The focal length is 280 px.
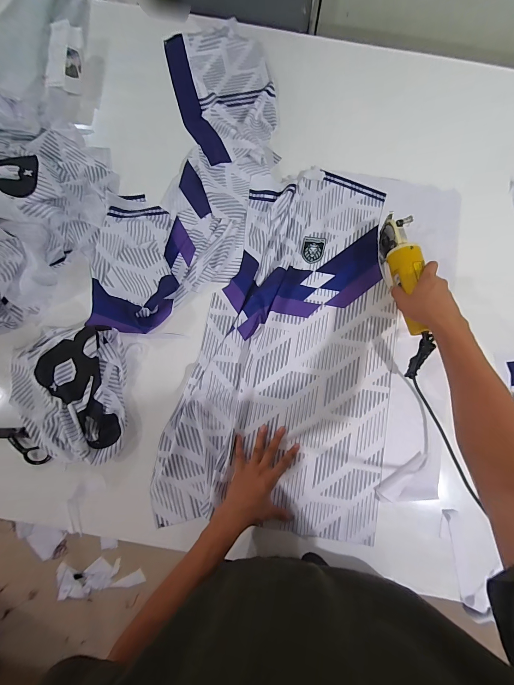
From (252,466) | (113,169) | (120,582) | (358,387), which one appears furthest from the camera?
(120,582)

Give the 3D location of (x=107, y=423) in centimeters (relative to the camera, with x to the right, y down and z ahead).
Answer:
(-28.5, 15.4, 53.6)

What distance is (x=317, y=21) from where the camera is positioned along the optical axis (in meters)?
0.84

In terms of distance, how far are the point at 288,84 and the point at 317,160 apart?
0.21 metres

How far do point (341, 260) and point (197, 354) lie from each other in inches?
14.78

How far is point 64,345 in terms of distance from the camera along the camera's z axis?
1.778 ft

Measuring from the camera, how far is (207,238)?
2.014 feet

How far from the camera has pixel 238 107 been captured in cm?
67.7

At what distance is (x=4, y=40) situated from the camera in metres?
0.68

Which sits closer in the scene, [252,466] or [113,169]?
[252,466]

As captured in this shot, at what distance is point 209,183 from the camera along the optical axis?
62.9 centimetres

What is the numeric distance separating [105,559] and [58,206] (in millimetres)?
1531

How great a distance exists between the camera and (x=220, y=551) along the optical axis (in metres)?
0.43

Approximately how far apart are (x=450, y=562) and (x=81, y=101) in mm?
1298

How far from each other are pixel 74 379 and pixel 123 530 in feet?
1.01

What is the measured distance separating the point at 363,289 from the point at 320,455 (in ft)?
1.18

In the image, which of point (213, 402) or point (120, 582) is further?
point (120, 582)

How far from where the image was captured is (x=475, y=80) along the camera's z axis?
2.584ft

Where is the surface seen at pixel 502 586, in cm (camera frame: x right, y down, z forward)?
(22.5, 22.4, 25.8)

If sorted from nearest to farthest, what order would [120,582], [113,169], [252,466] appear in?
[252,466] < [113,169] < [120,582]

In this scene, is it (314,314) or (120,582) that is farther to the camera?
(120,582)

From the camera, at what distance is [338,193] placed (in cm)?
65.2

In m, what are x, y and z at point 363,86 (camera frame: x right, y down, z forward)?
(0.289, -0.697, 0.765)
